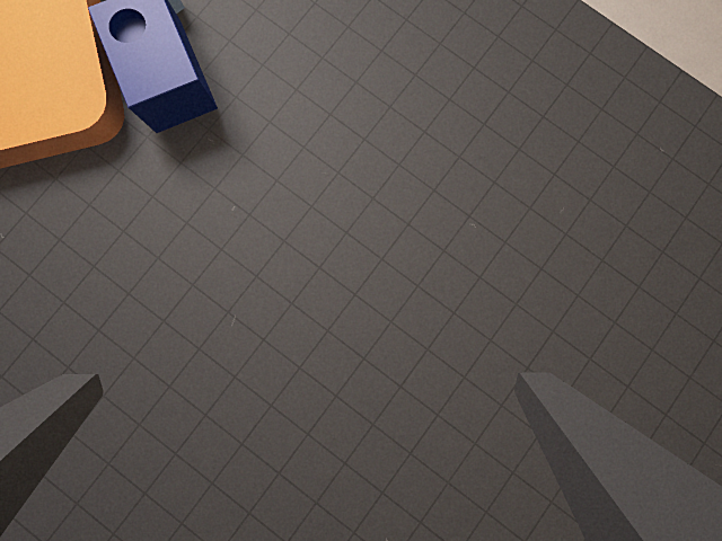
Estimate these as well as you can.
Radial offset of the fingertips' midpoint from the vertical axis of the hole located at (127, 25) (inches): 8.6
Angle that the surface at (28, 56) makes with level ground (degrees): 0
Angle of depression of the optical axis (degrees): 84
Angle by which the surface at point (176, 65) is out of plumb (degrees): 90
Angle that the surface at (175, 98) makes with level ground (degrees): 90
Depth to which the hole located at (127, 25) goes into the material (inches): 0.3
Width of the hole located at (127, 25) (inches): 0.8
